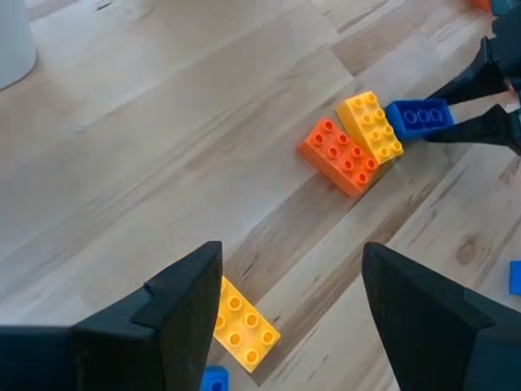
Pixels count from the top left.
- I need to center on the yellow brick at [361, 113]. Shift left or right?
- Right for the yellow brick at [361, 113].
- I need to center on the orange block at [327, 148]. Shift left or right?
- Right for the orange block at [327, 148].
- End effector frame, image vertical: up or down toward the yellow brick at [361, 113]?
- Looks like up.
